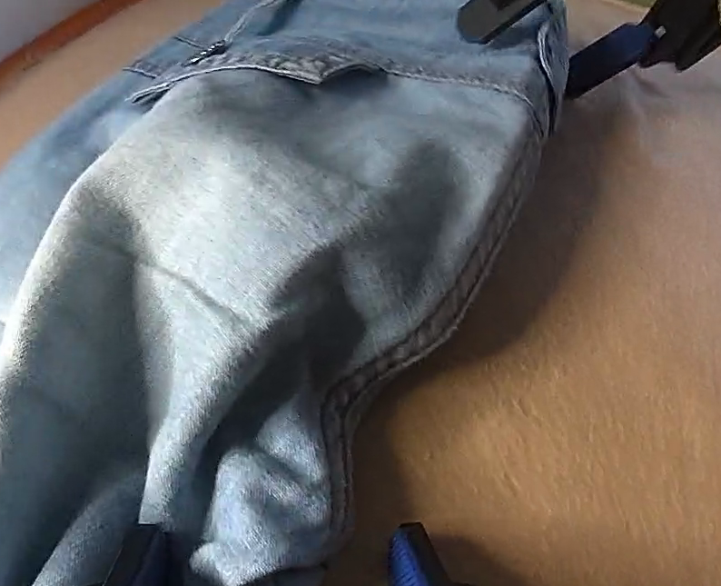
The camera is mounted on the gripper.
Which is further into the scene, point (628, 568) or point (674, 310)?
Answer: That would be point (674, 310).
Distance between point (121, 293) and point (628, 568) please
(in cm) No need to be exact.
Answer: Estimated: 14 centimetres.
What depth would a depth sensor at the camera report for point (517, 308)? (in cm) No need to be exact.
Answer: 17 centimetres, roughly.
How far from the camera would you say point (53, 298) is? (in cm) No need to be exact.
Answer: 12 centimetres from the camera.
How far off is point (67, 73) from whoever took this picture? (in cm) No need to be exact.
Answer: 34 centimetres from the camera.
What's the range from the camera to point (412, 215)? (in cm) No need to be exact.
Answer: I'd say 14 centimetres.
